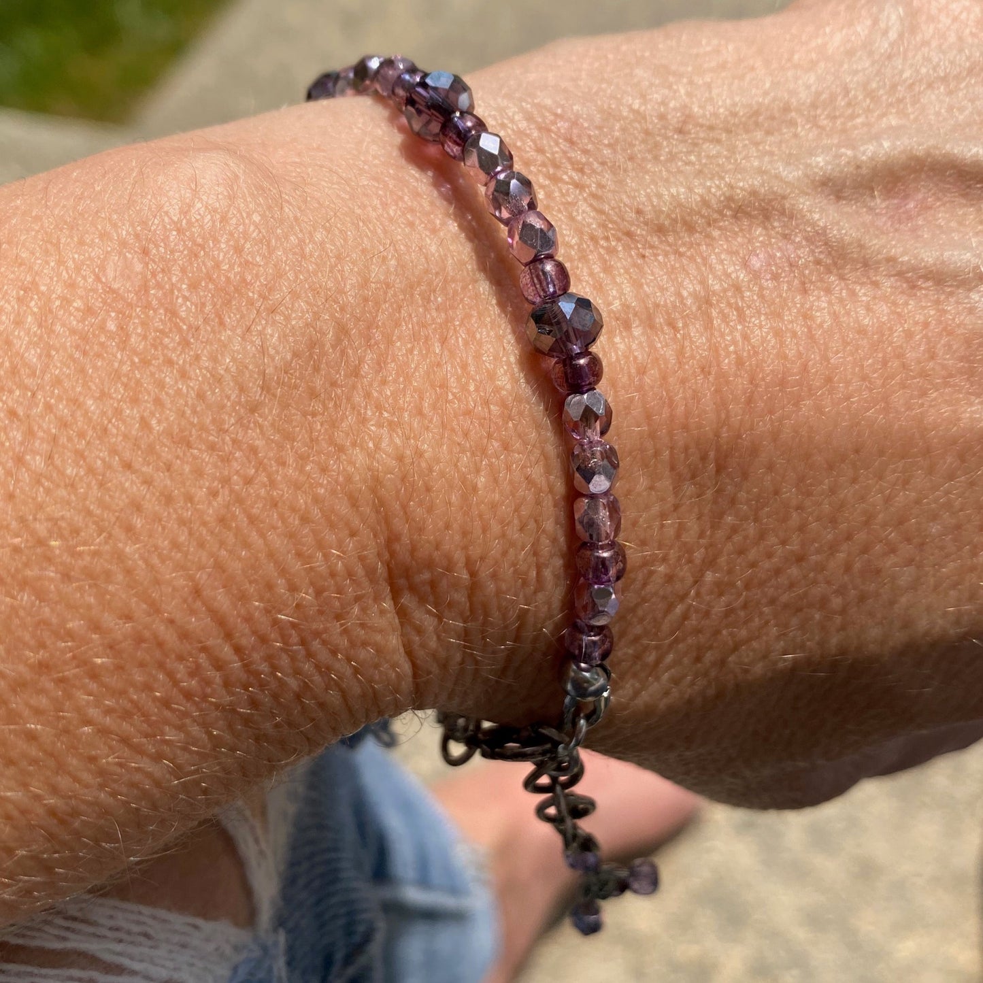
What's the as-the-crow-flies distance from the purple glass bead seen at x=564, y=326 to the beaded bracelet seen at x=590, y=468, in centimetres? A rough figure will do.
1 cm.
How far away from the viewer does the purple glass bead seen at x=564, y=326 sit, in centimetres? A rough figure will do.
11 cm.
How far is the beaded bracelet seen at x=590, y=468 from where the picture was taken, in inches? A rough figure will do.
4 in.
